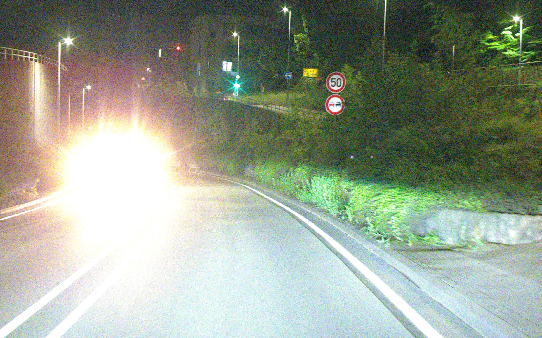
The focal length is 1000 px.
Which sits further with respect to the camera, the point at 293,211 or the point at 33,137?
the point at 33,137

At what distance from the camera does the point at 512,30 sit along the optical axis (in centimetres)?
5287

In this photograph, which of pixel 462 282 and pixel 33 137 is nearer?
pixel 462 282

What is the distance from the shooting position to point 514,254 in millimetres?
12569

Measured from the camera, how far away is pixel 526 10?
5197 centimetres

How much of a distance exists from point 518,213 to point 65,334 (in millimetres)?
7645

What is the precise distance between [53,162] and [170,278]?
23.6 meters

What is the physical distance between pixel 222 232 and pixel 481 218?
6.07 m

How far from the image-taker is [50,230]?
1912 centimetres

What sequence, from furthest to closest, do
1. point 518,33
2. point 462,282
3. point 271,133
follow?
point 518,33, point 271,133, point 462,282

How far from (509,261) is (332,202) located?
39.4 ft

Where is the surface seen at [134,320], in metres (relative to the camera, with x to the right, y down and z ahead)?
(-1.22, 1.35, 8.95)

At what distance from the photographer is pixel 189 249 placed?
50.2 ft

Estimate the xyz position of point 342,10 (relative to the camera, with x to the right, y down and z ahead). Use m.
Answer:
(5.22, -11.62, 73.45)

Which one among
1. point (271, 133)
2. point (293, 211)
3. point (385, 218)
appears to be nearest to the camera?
point (385, 218)

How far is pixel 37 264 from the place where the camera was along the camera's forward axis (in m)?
13.3

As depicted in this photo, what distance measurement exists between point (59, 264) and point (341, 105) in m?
16.1

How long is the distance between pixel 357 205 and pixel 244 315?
14.4 meters

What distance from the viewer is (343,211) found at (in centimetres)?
2139

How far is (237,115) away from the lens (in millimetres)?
72032

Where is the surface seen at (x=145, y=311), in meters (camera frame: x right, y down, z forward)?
(-1.19, 1.35, 9.50)

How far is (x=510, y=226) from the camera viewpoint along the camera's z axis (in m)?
13.5

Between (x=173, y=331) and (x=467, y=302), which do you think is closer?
(x=173, y=331)
